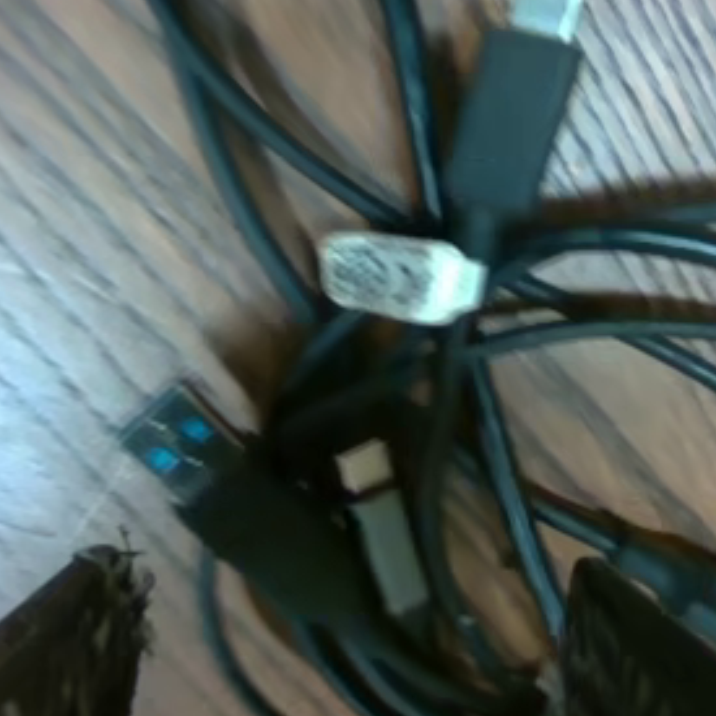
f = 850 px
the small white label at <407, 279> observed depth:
11 cm
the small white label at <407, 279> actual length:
2 cm
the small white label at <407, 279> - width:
1 cm
